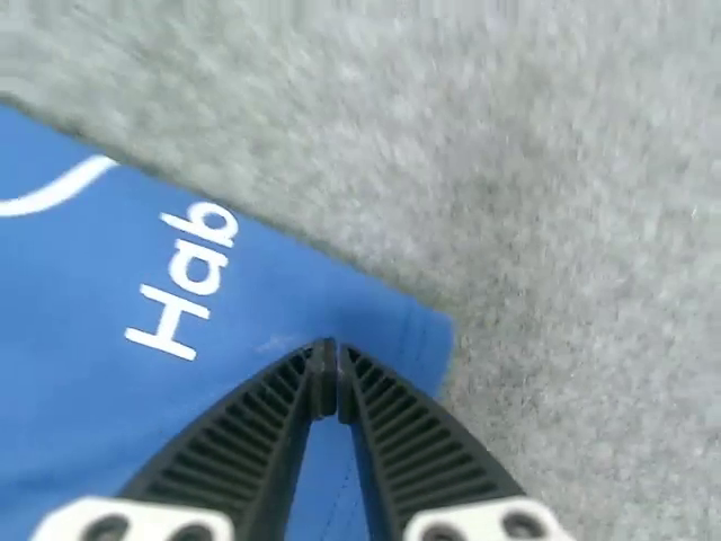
Say the depth of point (47, 324). A rough figure will do. Reply in plain English.
About 144 mm from the camera.
Point (42, 434) or point (296, 94): which one is nearer the camera? Reply in plain English.
Looks like point (42, 434).
Can you tell how far point (364, 295) is from the camera? A rough figure will do. Reply in plain English.
Around 163 mm.
Checking: how far is point (30, 345) from my camera right now? A rough figure will do. Reply in plain English.
143 mm from the camera.
Distance from point (30, 345) to point (30, 104)? A rough figure will do. Reply in plain English.
Close to 70 mm.
Tell me the distance between the camera and point (30, 104). A rough figure will do. Reply in plain English.
I'd estimate 148 mm.
How far apart, point to point, are point (47, 324) and point (296, 94)? A rough figure will do. Reply in plain English.
My estimate is 104 mm.
